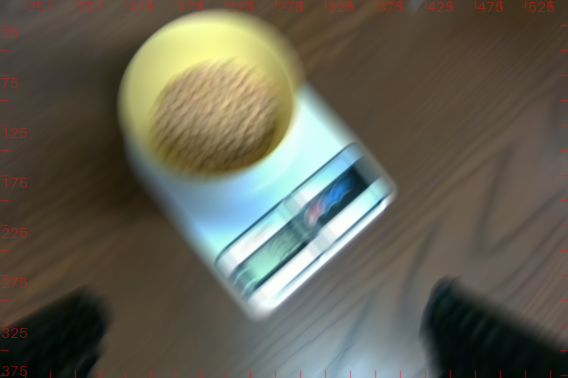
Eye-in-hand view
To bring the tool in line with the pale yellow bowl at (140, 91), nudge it left.
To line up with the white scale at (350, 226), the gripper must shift right.
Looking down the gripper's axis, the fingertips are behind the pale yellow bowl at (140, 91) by 0.180 metres.
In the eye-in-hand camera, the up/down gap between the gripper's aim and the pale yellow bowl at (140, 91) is 0.026 metres up.
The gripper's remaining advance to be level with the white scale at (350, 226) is 0.174 metres.
